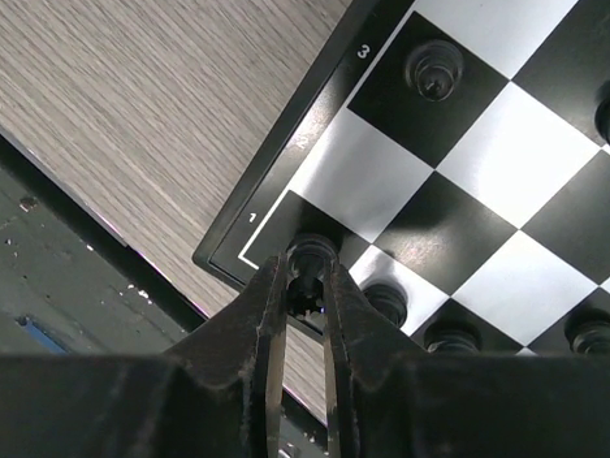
Looking through the camera, the spot at [372, 236] is about 160 mm away.
Between the spot at [410, 69] and the spot at [372, 236], the distance is 54 mm.
Between the spot at [78, 450] and the spot at [580, 147], the one that comes first in depth is the spot at [78, 450].
The depth of the spot at [410, 69] is 129 mm.
The camera sees the spot at [376, 232] at a depth of 159 mm.
